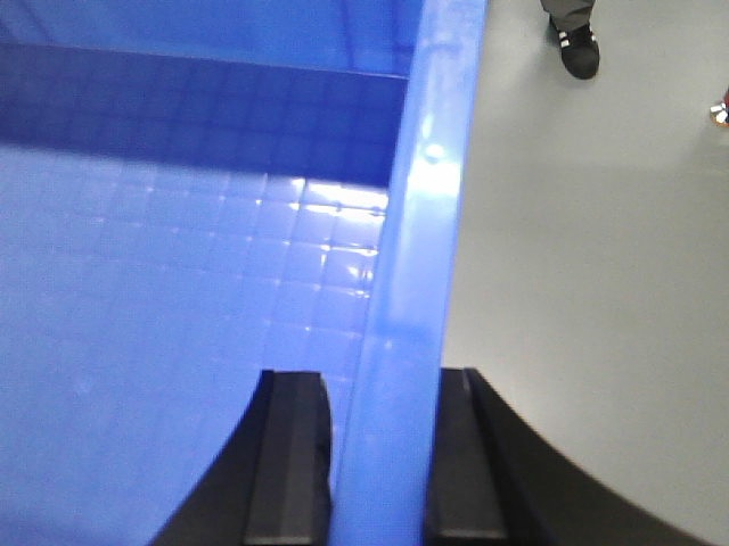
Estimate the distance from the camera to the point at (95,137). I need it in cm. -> 32.6 centimeters
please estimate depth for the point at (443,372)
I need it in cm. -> 11.5 centimeters
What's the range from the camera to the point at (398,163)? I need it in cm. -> 17.1 centimeters
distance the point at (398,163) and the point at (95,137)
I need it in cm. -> 23.1 centimeters
